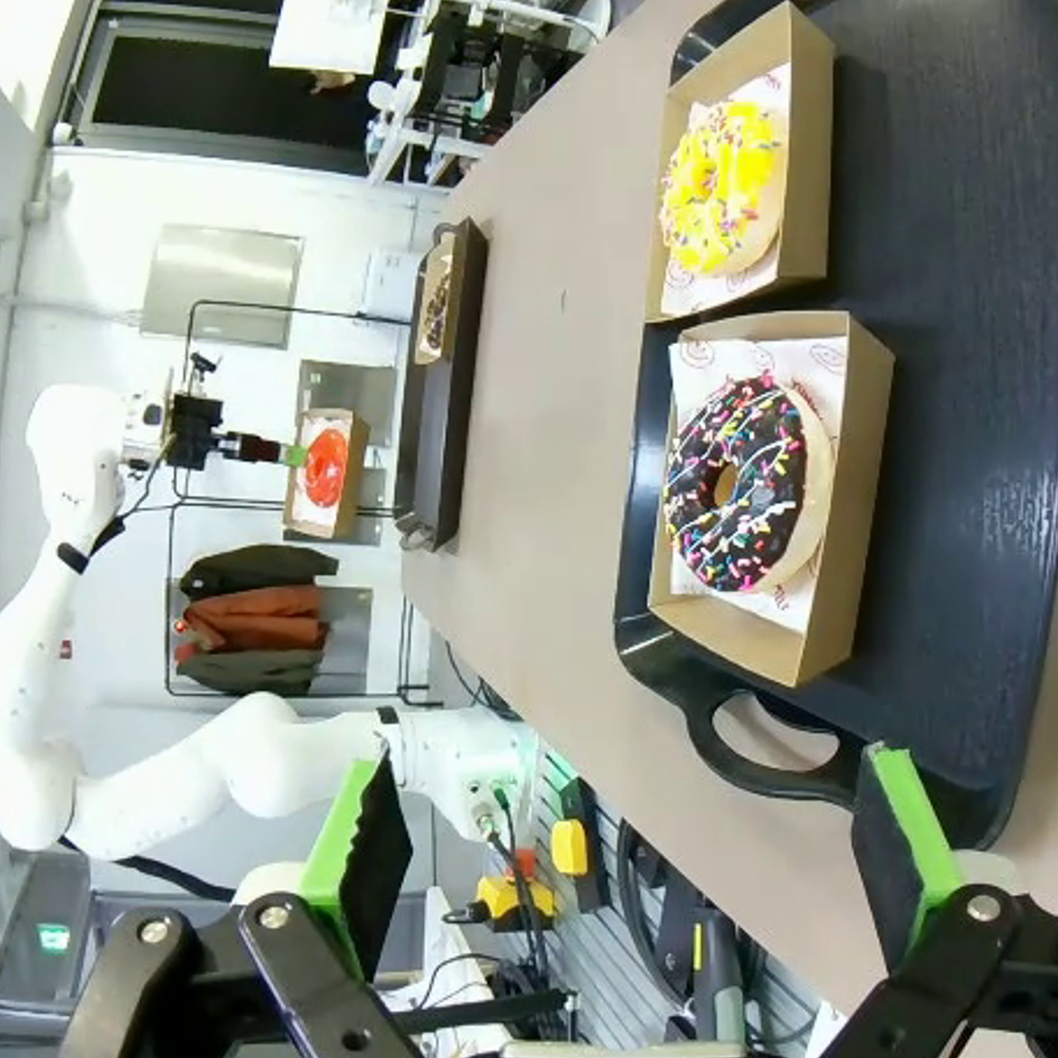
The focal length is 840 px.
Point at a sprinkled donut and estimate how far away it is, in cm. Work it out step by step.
Position in the image: (755, 428)
Edges: (735, 589), (759, 377)
Size in the image = sqrt((759 - 735)^2 + (589 - 377)^2) = 213 px
Real size: about 9.0 cm
Depth = focal length * real size / size in the image = 840 * 9.0 / 213 = 35.5 cm
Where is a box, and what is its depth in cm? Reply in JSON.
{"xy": [790, 657], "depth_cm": 32.7}
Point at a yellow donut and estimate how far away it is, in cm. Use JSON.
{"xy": [729, 161], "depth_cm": 37.1}
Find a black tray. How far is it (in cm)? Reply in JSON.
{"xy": [957, 196], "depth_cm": 28.8}
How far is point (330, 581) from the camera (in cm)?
426.6
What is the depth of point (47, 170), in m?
3.401
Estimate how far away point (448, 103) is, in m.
3.002
